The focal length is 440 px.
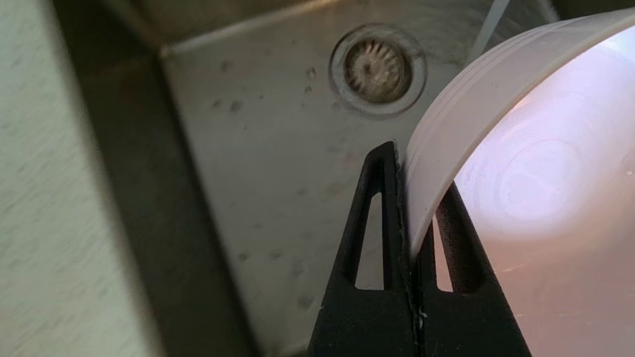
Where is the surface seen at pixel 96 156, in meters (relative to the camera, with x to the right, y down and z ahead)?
(-0.144, -0.015, 0.298)

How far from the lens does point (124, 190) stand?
31.7 centimetres

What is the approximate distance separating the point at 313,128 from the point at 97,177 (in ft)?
0.874

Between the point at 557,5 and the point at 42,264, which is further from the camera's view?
the point at 557,5

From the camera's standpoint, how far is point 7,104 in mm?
296

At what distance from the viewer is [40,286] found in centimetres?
28.5

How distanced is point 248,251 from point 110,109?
0.717 feet

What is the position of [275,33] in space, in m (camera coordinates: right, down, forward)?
(-0.049, -0.174, 0.529)

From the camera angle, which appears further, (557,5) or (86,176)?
(557,5)

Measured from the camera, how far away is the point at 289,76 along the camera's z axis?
0.524 meters

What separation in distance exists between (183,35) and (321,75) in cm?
16.5

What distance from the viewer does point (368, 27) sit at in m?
0.528

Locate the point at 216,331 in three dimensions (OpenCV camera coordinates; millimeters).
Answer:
(-86, 132, 383)

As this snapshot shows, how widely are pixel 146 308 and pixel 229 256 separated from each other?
211 mm

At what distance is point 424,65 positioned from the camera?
20.41 inches

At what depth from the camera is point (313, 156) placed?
0.509 m

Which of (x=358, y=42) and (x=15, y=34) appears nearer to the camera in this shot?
(x=15, y=34)

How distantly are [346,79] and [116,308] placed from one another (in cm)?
35.0

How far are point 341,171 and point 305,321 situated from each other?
172 mm

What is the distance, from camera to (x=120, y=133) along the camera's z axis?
0.346m

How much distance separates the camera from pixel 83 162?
0.294 m
